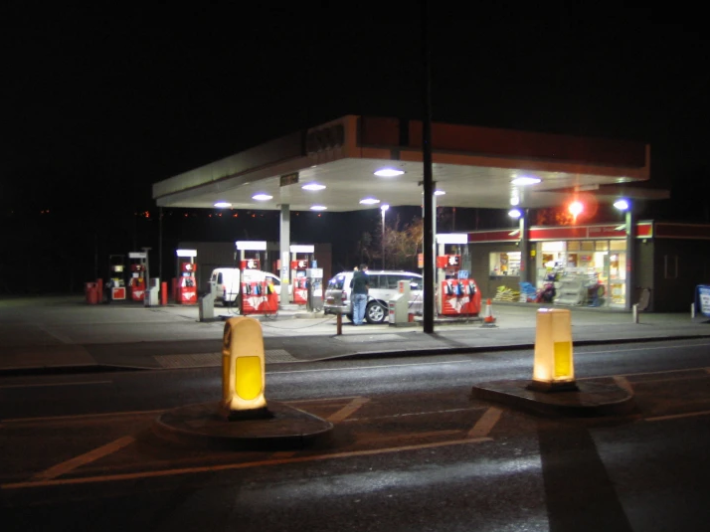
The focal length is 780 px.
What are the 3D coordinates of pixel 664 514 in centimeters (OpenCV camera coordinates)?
(235, 189, 590)

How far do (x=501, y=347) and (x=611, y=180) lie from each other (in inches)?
359

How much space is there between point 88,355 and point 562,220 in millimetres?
24007

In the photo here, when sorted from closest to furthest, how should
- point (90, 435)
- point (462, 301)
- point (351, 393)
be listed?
point (90, 435) → point (351, 393) → point (462, 301)

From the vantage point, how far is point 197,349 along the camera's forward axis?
54.6 feet

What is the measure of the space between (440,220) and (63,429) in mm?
45153

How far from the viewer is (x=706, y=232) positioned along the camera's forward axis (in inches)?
1215

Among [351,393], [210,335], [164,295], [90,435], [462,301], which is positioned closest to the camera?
[90,435]

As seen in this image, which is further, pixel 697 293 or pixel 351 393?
pixel 697 293

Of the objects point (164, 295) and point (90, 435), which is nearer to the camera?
point (90, 435)

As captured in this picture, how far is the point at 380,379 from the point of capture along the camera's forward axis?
501 inches

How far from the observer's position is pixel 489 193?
28.6 metres

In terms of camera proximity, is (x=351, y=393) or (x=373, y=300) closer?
(x=351, y=393)

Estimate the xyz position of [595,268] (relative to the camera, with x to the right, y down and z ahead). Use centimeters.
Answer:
(1008, 12, 3265)

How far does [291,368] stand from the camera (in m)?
14.4

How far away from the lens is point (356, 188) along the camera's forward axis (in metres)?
26.3

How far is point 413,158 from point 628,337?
23.2ft

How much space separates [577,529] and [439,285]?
18.2 meters

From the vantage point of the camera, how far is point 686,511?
5964mm

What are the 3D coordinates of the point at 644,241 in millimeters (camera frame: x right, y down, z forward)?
(11177, -959, 30020)

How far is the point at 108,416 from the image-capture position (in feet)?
31.1

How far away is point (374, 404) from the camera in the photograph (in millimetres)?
10318

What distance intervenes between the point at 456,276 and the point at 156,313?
11696 mm
